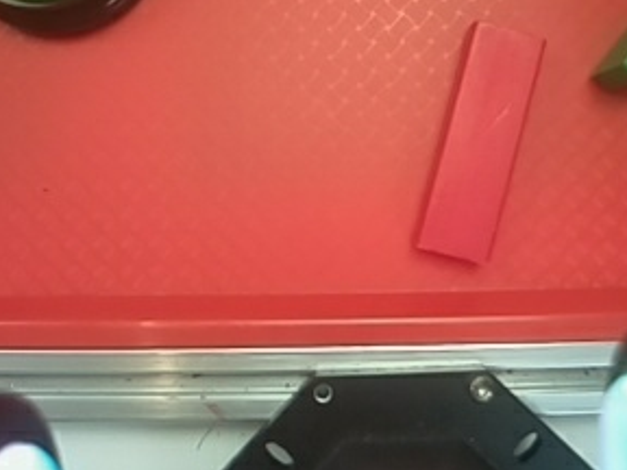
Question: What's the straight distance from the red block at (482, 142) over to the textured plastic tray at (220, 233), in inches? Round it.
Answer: 4 in

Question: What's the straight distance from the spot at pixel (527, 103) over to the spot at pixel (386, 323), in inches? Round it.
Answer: 4 in

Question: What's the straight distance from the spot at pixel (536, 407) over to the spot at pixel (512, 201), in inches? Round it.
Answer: 3 in

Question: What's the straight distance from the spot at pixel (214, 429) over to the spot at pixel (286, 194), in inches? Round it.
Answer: 4 in

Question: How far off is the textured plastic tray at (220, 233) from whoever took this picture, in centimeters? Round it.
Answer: 29 cm

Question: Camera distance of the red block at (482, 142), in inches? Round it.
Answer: 11 in

